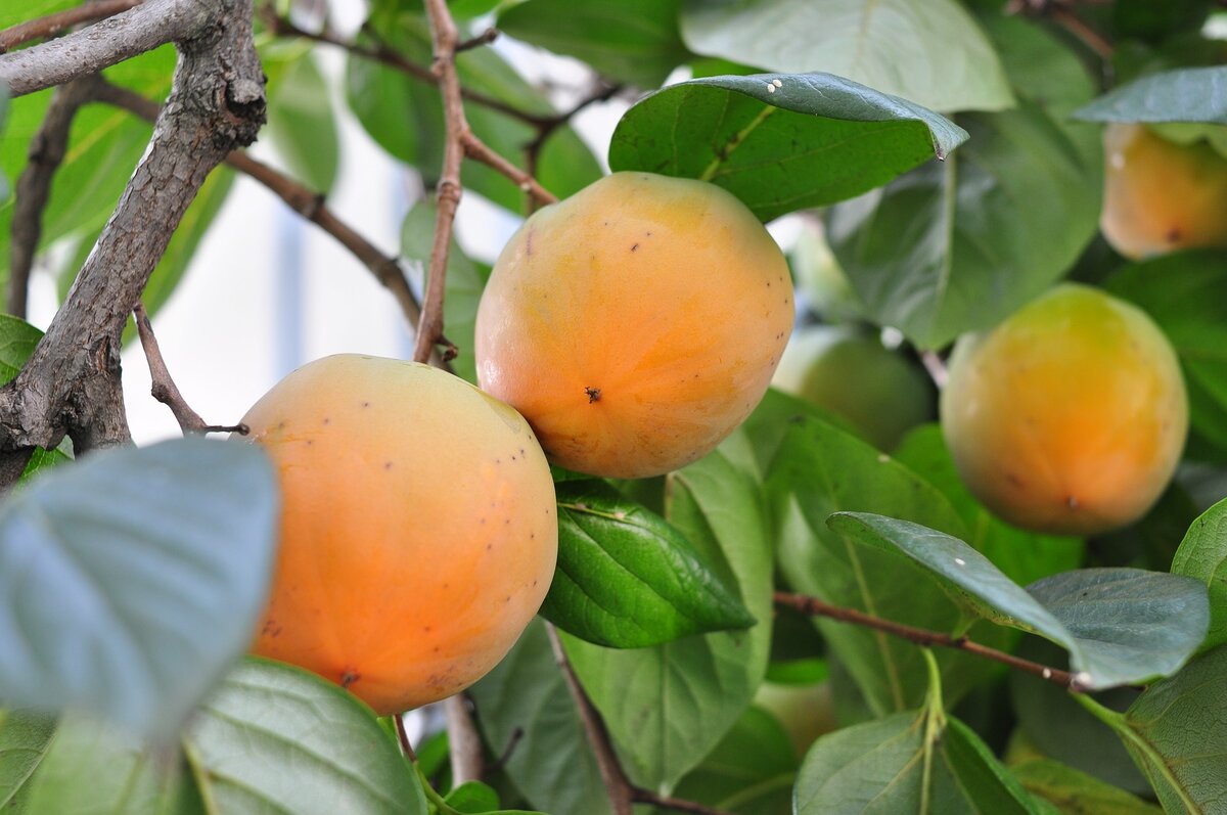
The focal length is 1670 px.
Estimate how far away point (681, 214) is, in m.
0.378
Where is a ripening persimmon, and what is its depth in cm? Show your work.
Pixel: (400, 527)
Opposite edges: (373, 357), (429, 700)
Size in pixels = sqrt((429 - 373)^2 + (700 - 357)^2) = 348 px
Physical size: about 7.1 cm
Distance from the camera = focal length * physical size / size in pixels = 1670 * 7.1 / 348 = 34.1 cm
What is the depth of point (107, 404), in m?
0.354
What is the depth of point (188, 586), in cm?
27.3
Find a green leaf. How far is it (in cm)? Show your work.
Pixel: (1059, 604)
Opposite edges: (830, 527), (1195, 648)
Size in pixels = sqrt((1195 - 830)^2 + (648 - 527)^2) = 385 px
Physical size: about 8.3 cm
Distance from the camera = focal length * physical size / size in pixels = 1670 * 8.3 / 385 = 36.0 cm
